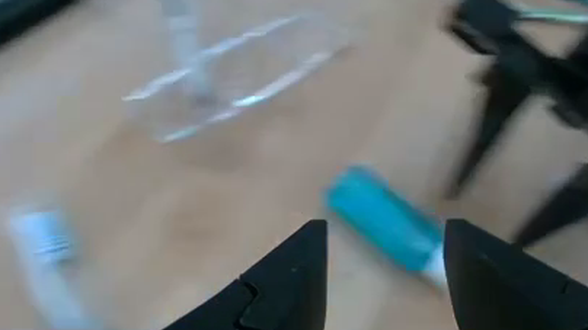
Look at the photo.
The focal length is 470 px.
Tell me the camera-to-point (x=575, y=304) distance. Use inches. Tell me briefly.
Around 2.5 inches.
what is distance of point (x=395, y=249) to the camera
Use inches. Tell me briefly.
Estimated at 9.9 inches.
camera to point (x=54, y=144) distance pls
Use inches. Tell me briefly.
Around 11.5 inches.
